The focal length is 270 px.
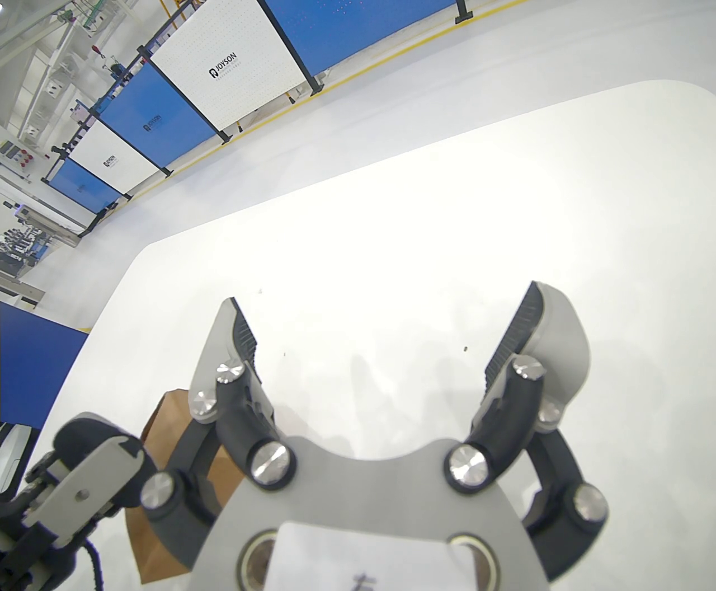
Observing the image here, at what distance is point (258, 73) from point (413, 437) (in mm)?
3785

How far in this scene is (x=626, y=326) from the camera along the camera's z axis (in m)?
0.16

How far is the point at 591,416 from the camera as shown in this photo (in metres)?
0.15

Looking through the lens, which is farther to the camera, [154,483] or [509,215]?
[509,215]

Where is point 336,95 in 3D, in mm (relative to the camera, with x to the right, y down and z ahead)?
(-299, -1837, 2544)

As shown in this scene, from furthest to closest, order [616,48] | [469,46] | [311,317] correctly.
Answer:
1. [469,46]
2. [616,48]
3. [311,317]

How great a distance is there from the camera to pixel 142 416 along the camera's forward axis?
321mm

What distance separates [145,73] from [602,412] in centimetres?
458.4

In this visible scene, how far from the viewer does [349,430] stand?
0.666 feet

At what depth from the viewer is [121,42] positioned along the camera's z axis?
3237 millimetres

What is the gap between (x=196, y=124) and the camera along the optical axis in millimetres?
3430

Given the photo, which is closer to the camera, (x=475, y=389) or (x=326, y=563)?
(x=326, y=563)

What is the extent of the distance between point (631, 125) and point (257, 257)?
0.43 meters

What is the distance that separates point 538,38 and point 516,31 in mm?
259

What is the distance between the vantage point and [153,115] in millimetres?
3289

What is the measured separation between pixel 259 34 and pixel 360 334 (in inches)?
138.10

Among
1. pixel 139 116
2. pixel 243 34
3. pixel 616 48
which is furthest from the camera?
pixel 139 116

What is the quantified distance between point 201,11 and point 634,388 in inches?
150.68

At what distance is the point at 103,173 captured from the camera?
3953 millimetres

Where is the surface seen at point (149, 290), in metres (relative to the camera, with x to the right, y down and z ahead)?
(-0.424, 0.008, 0.500)

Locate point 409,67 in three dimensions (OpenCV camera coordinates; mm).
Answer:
(339, -1780, 2139)

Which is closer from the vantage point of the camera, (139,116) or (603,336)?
(603,336)

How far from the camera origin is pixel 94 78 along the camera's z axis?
347.5 cm
